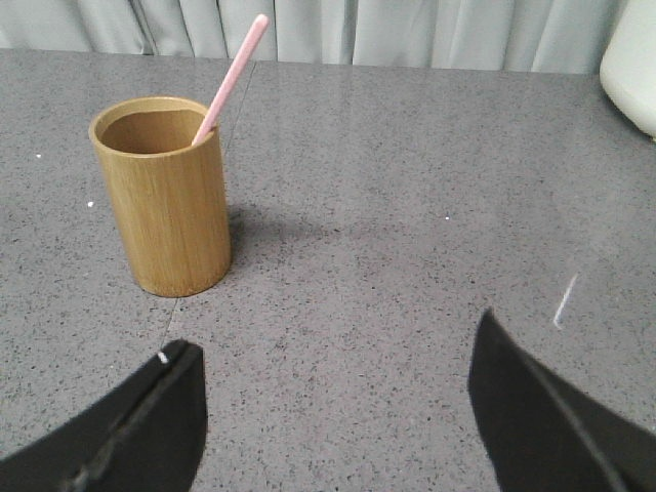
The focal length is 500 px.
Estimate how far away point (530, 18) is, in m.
0.684
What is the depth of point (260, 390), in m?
0.341
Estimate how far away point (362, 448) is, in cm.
31.3
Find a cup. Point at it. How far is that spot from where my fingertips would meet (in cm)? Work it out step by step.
Where the fingertips would meet: pixel (337, 372), depth ≈ 11.7 cm
Cup: pixel (165, 181), depth ≈ 32.5 cm
Forward = object depth - fingertip depth = 32.5 - 11.7 = 20.8 cm
Right of the fingertips ≈ -10.5 cm
Down from the fingertips ≈ -6.5 cm
Straight-line distance = √(forward² + right² + down²) = √(20.8² + (-10.5)² + (-6.5)²) = 24.2 cm
